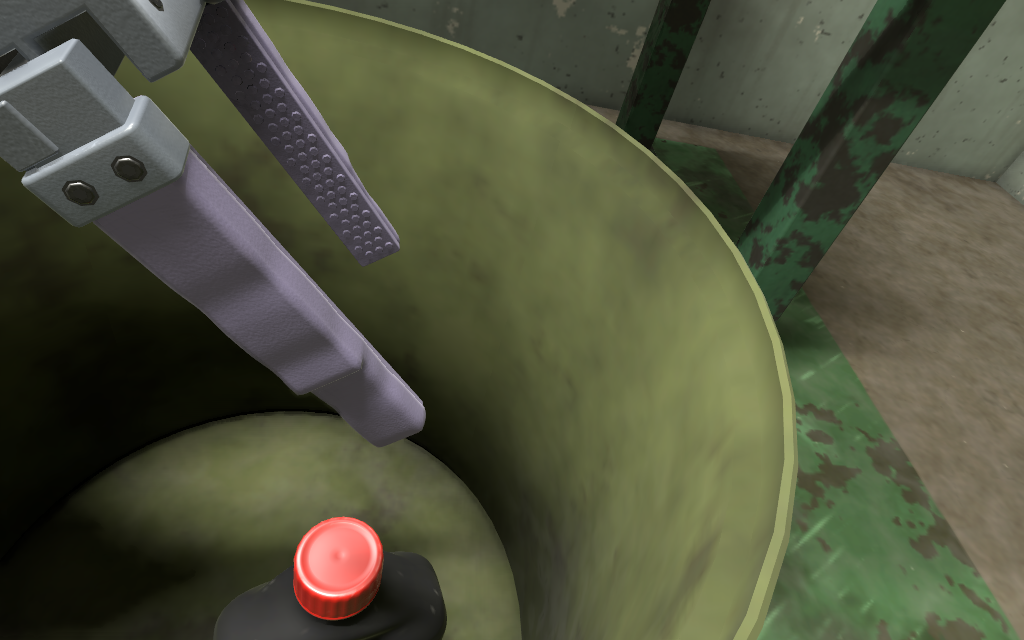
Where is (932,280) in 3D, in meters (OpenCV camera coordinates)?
(0.741, -0.070, 1.071)

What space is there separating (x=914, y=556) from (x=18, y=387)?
2.622ft

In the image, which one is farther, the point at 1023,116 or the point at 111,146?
the point at 1023,116

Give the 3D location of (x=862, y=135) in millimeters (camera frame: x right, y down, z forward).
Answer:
(300, -158, 519)

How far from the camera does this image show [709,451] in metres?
0.22

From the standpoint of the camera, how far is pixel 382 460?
56.6 centimetres

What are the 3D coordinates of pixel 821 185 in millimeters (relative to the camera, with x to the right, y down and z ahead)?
(281, -122, 552)

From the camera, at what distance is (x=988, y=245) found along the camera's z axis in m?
1.23

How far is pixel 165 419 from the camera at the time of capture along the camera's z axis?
0.51 metres

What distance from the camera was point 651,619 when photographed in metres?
0.20

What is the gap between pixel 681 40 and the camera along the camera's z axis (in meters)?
0.95

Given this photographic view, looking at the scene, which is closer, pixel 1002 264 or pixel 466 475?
pixel 466 475

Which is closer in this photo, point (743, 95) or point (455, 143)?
point (455, 143)

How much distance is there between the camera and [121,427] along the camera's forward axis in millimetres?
485

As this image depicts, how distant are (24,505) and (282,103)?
426 millimetres

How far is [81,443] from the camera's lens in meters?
0.46

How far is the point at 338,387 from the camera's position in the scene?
154 mm

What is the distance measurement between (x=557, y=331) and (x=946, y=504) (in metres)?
0.60

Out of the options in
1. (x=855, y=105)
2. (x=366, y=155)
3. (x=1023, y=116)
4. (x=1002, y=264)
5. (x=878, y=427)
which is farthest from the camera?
(x=1023, y=116)

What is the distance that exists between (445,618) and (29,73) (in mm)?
317

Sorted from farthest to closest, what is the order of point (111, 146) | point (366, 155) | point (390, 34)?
1. point (366, 155)
2. point (390, 34)
3. point (111, 146)

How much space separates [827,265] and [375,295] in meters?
0.85

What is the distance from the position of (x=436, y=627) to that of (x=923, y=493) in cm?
63.6
